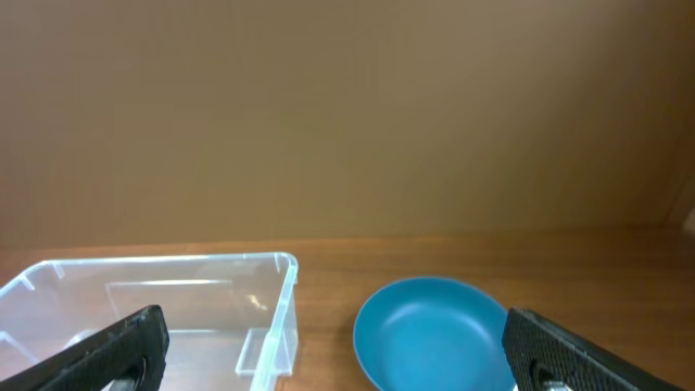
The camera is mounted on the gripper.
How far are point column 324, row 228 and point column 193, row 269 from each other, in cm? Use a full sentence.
Taking depth into account, point column 324, row 228 and point column 193, row 269 are 28.0 centimeters apart.
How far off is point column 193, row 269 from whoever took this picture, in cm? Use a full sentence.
From where the picture was taken, point column 193, row 269 is about 47.7 centimeters away.
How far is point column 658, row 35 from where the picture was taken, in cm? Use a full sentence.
The camera sees point column 658, row 35 at a depth of 49.9 centimeters.
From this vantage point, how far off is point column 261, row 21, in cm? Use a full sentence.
From the lens, point column 261, row 21 is about 51.6 centimeters away.
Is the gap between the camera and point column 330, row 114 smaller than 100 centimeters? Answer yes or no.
yes
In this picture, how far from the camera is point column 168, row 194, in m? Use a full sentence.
Measured from the camera, point column 168, row 194 is 0.684 meters away.
